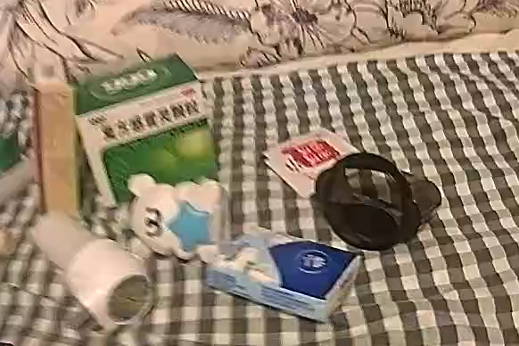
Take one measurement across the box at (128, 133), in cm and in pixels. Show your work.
Actual size ≈ 9.1 cm
Endpoints: (82, 146), (208, 111)
Size in the image = √((208 − 82)² + (146 − 111)²) = 131 px
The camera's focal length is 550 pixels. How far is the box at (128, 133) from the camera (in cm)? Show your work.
Depth = focal length × actual size / size in the image = 550 × 9.1 / 131 = 38.2 cm
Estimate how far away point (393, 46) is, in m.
0.543
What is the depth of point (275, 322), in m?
0.298
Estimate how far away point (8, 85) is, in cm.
53.2
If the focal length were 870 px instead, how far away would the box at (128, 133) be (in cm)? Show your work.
Depth = focal length × actual size / size in the image = 870 × 9.1 / 131 = 60.4 cm
